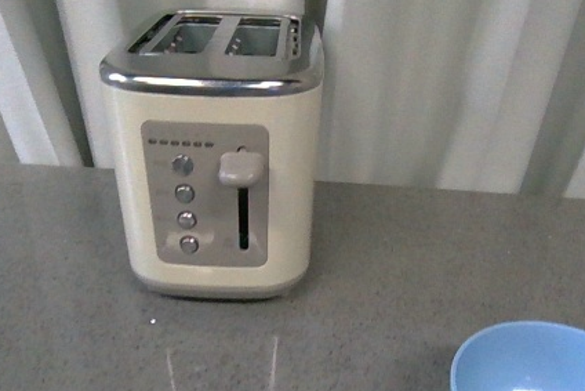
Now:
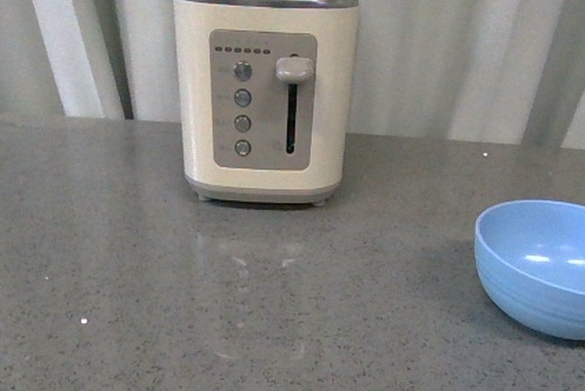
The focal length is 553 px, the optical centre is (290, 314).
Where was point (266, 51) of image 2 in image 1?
[209, 144]
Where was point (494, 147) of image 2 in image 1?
[489, 198]
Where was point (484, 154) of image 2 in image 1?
[478, 209]
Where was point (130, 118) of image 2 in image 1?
[88, 164]
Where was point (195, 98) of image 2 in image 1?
[131, 192]
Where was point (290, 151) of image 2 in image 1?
[244, 247]
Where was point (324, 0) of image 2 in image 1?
[276, 86]
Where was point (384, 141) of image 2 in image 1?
[367, 191]
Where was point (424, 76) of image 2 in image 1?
[410, 122]
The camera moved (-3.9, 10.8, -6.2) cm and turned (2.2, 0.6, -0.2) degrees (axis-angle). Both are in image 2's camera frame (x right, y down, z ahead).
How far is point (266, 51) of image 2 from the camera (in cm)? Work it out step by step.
Match in image 1: (209, 144)
Lens distortion: small
With the camera's turn undone = (209, 144) rotated by (-2.2, -0.6, 0.2) degrees = (205, 166)
Disparity in y = 166 - 51 = 115 px
Pixels from centre = 166 - 314 = -148 px
Depth = (focal length × move down - pixels from centre × move ahead) / disparity = (553 × 10.8 - (-148) × (-6.2)) / 115 = (5972.4 - 917.6) / 115 = 5054.8 / 115 = 44.0 cm
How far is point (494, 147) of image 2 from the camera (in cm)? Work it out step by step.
Match in image 1: (489, 198)
Lens distortion: small
With the camera's turn undone = (489, 198) rotated by (-2.2, -0.6, 0.2) degrees = (481, 221)
Disparity in y = 221 - 147 = 74 px
Pixels from centre = 221 - 314 = -93 px
Depth = (focal length × move down - pixels from centre × move ahead) / disparity = (553 × 10.8 - (-93) × (-6.2)) / 74 = (5972.4 - 576.6) / 74 = 5395.8 / 74 = 72.9 cm
